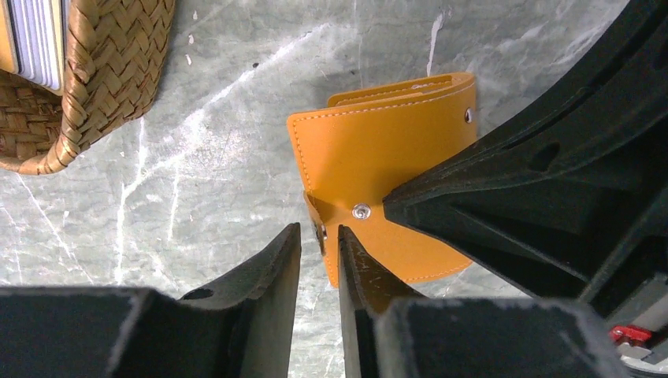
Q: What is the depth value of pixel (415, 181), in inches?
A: 5.6 inches
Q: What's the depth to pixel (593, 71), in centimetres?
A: 8.8 centimetres
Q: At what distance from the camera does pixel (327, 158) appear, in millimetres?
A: 153 millimetres
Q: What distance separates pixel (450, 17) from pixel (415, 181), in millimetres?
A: 72 millimetres
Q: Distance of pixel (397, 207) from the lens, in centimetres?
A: 14.9 centimetres
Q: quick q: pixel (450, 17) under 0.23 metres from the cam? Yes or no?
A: Yes
